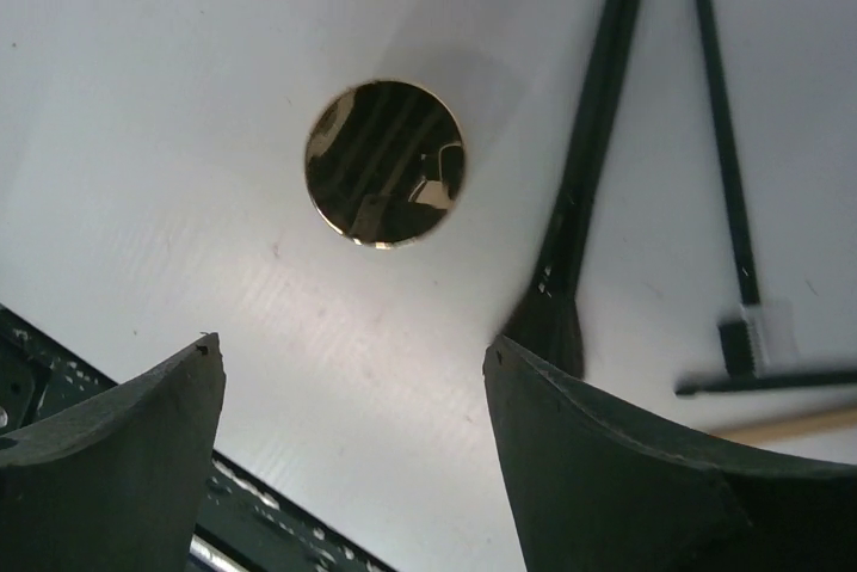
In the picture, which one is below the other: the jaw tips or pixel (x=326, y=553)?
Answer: pixel (x=326, y=553)
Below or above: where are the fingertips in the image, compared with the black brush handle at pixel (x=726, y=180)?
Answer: below
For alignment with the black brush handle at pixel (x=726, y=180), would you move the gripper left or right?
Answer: right
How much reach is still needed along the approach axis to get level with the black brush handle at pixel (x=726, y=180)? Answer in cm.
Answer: 6.8cm
